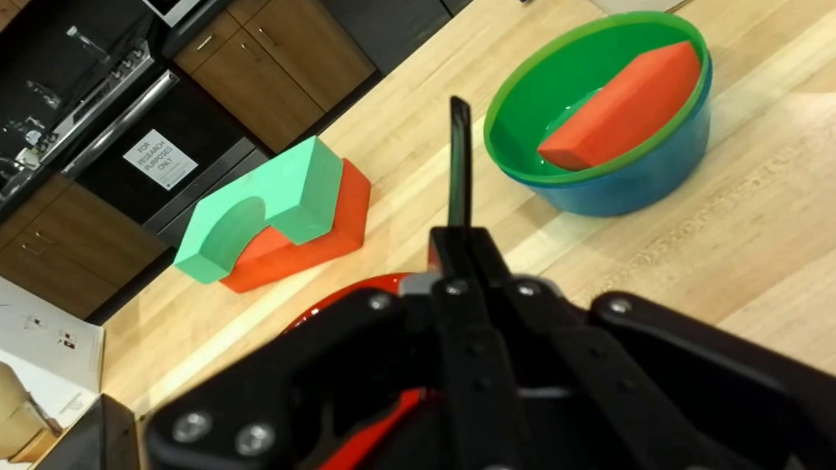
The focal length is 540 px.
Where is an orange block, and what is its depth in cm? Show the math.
Pixel: (627, 109)
Edges: (566, 168), (694, 51)
Size in the image = √((694 − 566)² + (168 − 51)²) = 173 px
Real size ≈ 8.2 cm
Distance from the camera = focal length × real size / size in the image = 540 × 8.2 / 173 = 25.6 cm
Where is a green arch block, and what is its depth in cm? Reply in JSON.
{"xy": [295, 186], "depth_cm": 40.3}
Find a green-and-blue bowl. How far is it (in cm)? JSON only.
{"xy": [637, 181], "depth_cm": 26.9}
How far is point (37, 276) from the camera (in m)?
3.047
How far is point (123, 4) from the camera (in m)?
2.673
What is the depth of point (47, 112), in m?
2.891
